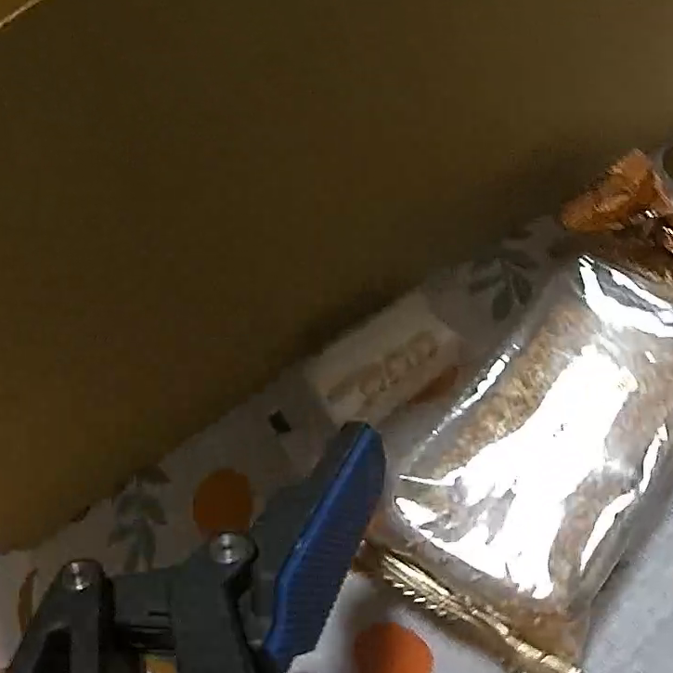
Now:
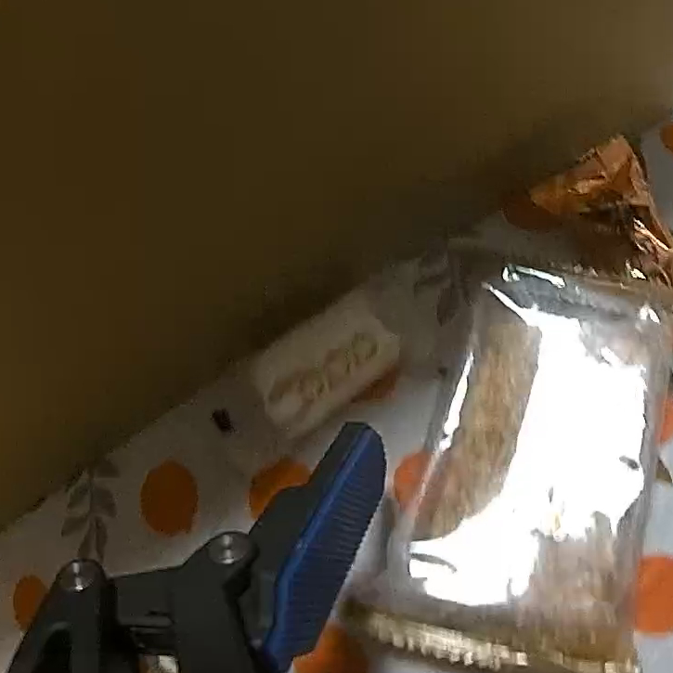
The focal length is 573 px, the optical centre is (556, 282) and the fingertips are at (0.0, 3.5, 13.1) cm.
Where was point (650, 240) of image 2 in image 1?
out of view
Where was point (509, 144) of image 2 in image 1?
[556, 148]
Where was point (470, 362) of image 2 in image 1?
[503, 360]
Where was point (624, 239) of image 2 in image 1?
[659, 248]
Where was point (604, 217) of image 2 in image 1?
[636, 231]
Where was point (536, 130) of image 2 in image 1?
[577, 138]
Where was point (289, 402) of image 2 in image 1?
[349, 403]
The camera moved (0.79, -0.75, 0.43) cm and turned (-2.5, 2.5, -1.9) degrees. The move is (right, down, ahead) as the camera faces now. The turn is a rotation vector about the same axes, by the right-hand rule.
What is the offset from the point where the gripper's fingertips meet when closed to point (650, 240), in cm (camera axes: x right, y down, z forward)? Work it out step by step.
Same point in image 1: out of view, so can't triangulate
Depth ≈ 16.4 cm
Right of the camera = (x - centre x) × depth / focal length = (650 - 556) × 16.4 / 573 = 2.7 cm
Down from the camera = (y - centre y) × depth / focal length = (240 - 282) × 16.4 / 573 = -1.2 cm
From the fingertips = (right, down, depth) - fingertips = (2.7, -1.2, 16.4) - (0.0, 3.5, 13.1) = (2.7, -4.7, 3.3) cm
Would the fingertips close on that exact spot? no
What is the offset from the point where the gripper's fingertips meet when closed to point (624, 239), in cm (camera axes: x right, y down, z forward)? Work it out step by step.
Same point in image 1: (659, 248)
Lens distortion: too large to triangulate
Depth ≈ 17.0 cm
Right of the camera = (x - centre x) × depth / focal length = (624 - 556) × 17.0 / 573 = 2.0 cm
Down from the camera = (y - centre y) × depth / focal length = (239 - 282) × 17.0 / 573 = -1.3 cm
From the fingertips = (right, down, depth) - fingertips = (2.0, -1.3, 17.0) - (0.0, 3.5, 13.1) = (2.0, -4.8, 3.9) cm
Would the fingertips close on that exact spot? no
